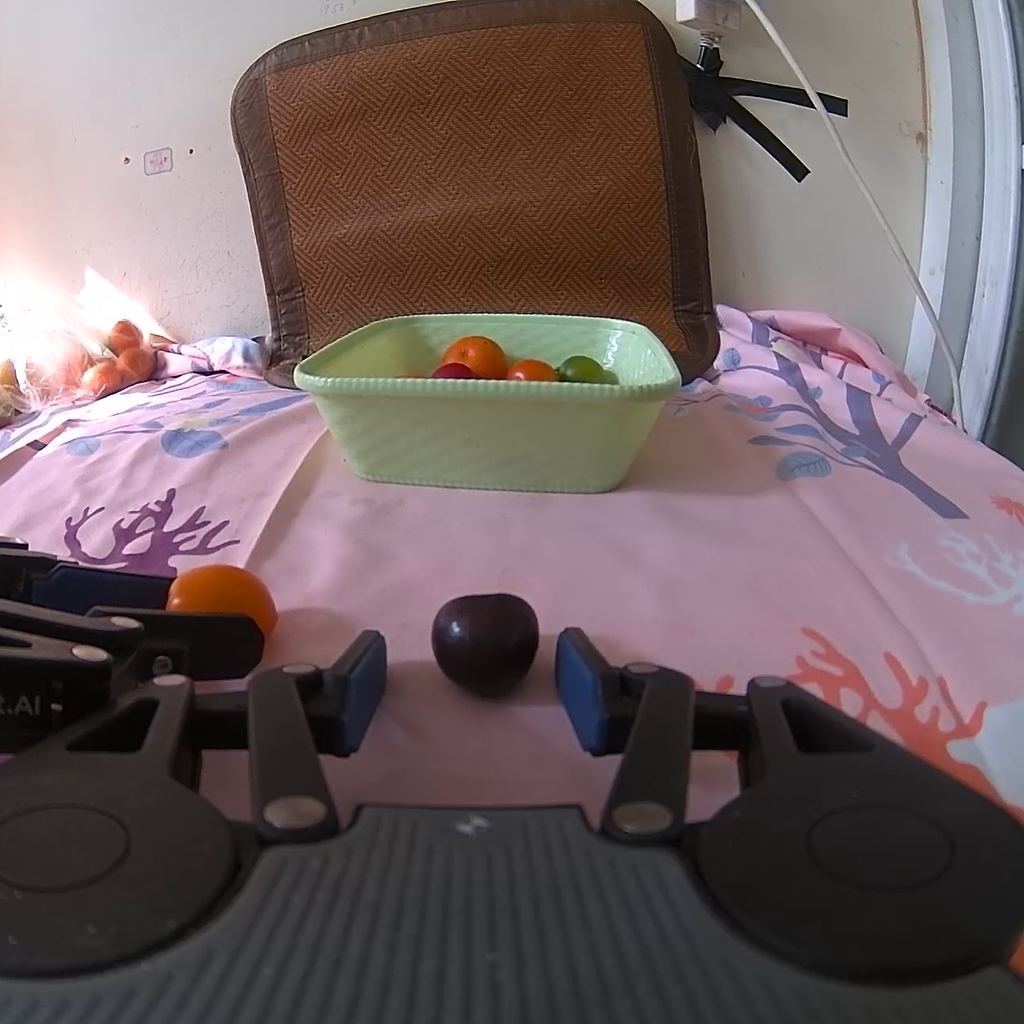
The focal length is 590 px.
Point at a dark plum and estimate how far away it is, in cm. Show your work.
Location: (486, 643)
Edge pixels: (432, 646), (538, 646)
Span in pixels = 538 - 432 = 106 px
Actual span ~ 2.8 cm
Depth = focal length * actual span / span in pixels = 590 * 2.8 / 106 = 15.6 cm
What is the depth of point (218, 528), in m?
0.239
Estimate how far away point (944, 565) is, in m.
0.192
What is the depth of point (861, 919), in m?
0.034
